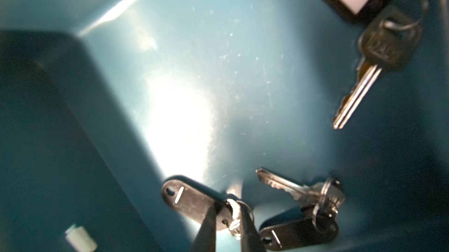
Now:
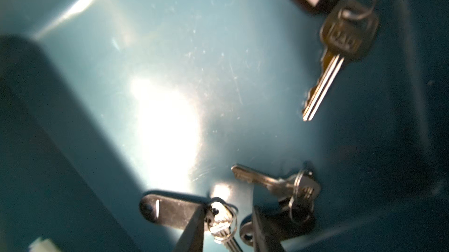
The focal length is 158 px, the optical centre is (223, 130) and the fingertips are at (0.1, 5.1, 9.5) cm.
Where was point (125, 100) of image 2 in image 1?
[160, 98]
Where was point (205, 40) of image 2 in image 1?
[241, 44]
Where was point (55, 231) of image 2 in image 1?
[87, 219]
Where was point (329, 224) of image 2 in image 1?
[352, 236]
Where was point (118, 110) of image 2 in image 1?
[150, 107]
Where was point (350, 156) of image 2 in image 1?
[379, 167]
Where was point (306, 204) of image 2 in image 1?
[330, 213]
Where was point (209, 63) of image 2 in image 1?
[243, 66]
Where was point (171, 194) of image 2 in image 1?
[196, 184]
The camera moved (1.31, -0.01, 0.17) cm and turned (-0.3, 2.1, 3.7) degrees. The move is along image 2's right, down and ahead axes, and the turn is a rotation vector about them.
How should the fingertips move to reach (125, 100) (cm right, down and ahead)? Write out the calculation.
Same point in image 1: (160, 98)
Lens distortion: small
Without the rotation = (160, 98) rotated by (0.3, -2.1, -3.7) degrees = (151, 101)
Disparity in x = 151 − 125 = 26 px
Pixels from centre = 151 − 223 = -72 px
Depth = (focal length × move right − pixels from centre × move ahead) / disparity = (158 × 1.31 − (-72) × 0.17) / 26 = (206.98 − (-12.24)) / 26 = 219.22 / 26 = 8.4 cm
Right of the camera = (x − centre x) × depth / focal length = (125 − 223) × 8.4 / 158 = -5.2 cm
Down from the camera = (y − centre y) × depth / focal length = (100 − 130) × 8.4 / 158 = -1.6 cm
Offset = (right, down, depth) − fingertips = (-5.2, -1.6, 8.4) − (0.1, 5.1, 9.5) = (-5.3, -6.7, -1.1) cm
If I closed now, would that point be between the fingertips? no
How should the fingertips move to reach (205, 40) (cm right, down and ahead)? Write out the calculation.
Same point in image 1: (241, 44)
Lens distortion: small
Without the rotation = (241, 44) rotated by (0.3, -2.1, -3.7) degrees = (230, 42)
Disparity in x = 230 − 205 = 25 px
Pixels from centre = 230 − 223 = 7 px
Depth = (focal length × move right − pixels from centre × move ahead) / disparity = (158 × 1.31 − 7 × 0.17) / 25 = (206.98 − 1.19) / 25 = 205.79 / 25 = 8.2 cm
Right of the camera ≈ -1.0 cm
Down from the camera ≈ -4.4 cm
Offset = (right, down, depth) − fingertips = (-1.0, -4.4, 8.2) − (0.1, 5.1, 9.5) = (-1.1, -9.5, -1.3) cm
If I closed now, would that point be between the fingertips? no
